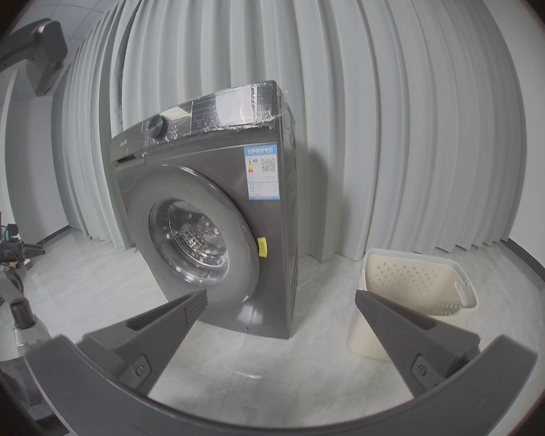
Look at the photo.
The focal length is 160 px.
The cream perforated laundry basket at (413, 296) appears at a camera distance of 48.6 centimeters.
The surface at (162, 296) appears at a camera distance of 79.5 centimeters.
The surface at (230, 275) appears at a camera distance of 45.5 centimeters.
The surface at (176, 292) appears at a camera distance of 57.7 centimeters.
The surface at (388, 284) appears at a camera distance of 53.5 centimeters.
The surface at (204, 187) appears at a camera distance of 35.2 centimeters.
